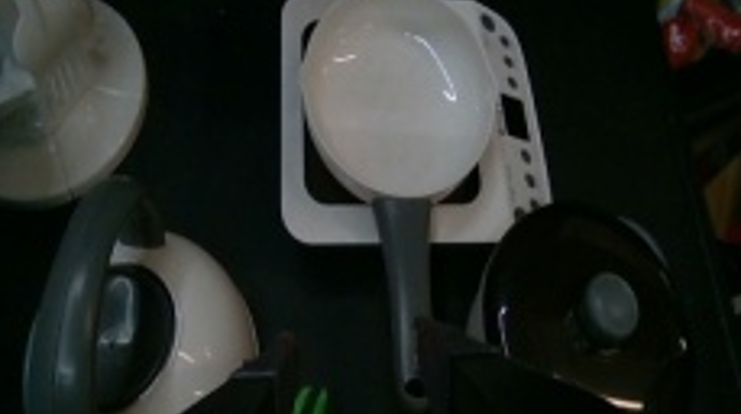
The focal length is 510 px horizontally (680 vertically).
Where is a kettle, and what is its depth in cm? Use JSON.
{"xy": [134, 325], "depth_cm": 22.7}
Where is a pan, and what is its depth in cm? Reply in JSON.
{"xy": [399, 92], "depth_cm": 32.5}
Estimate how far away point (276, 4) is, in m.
0.39
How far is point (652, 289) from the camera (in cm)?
27.4
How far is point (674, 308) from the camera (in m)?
0.27
